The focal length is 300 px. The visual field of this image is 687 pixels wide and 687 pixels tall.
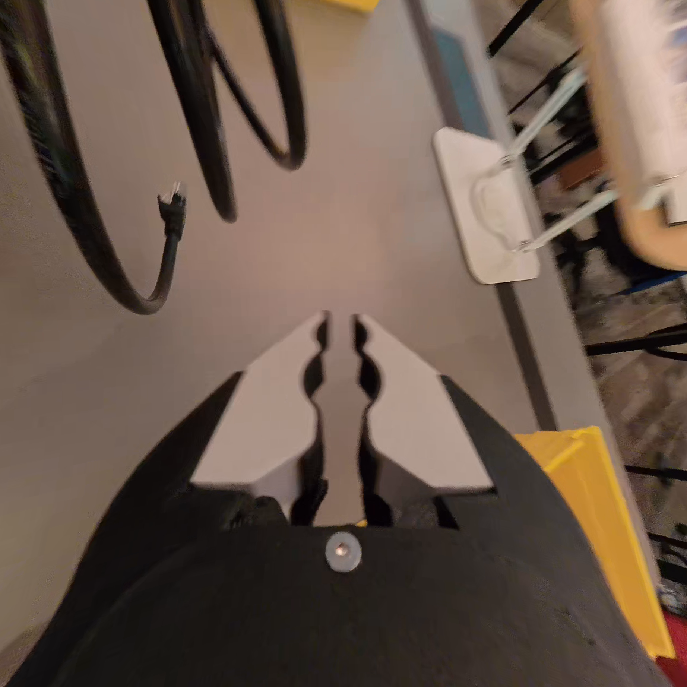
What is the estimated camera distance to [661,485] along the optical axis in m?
2.183

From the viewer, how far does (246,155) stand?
0.900 ft

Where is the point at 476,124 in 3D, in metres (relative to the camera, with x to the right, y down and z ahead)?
(0.208, -0.344, 0.477)

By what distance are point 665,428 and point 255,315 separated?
3.493m

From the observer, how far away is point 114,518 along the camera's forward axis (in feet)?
0.186

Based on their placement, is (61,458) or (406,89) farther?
(406,89)

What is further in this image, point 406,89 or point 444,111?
point 444,111

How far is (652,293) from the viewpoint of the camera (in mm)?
2830

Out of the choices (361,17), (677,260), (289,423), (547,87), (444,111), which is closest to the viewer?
(289,423)

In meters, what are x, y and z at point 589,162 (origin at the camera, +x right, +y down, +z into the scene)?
(1.691, -1.244, 2.090)

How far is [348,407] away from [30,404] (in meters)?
0.215

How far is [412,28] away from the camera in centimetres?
43.9

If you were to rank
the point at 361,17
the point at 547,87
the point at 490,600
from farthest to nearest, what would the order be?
1. the point at 547,87
2. the point at 361,17
3. the point at 490,600

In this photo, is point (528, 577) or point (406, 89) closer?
point (528, 577)

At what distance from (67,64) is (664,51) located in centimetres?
50.0

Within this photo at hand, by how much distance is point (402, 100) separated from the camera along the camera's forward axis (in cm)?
39.8

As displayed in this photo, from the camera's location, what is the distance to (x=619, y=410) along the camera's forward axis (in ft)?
6.843

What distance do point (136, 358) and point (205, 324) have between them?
5.0 centimetres

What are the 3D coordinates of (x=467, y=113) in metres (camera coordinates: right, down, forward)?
(0.191, -0.356, 0.469)

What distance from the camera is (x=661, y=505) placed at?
212.3cm

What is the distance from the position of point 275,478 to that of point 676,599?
9.768 feet

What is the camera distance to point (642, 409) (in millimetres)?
2277

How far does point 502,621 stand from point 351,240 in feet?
1.016
